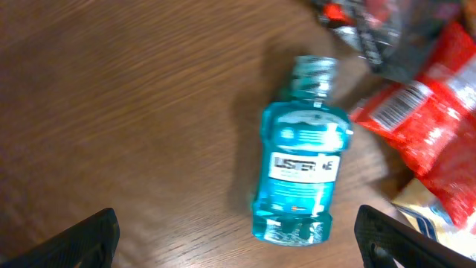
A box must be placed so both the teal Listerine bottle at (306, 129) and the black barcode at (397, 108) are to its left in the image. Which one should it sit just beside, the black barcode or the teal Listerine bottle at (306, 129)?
the black barcode
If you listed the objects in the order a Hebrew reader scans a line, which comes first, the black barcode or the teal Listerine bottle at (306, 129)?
the black barcode
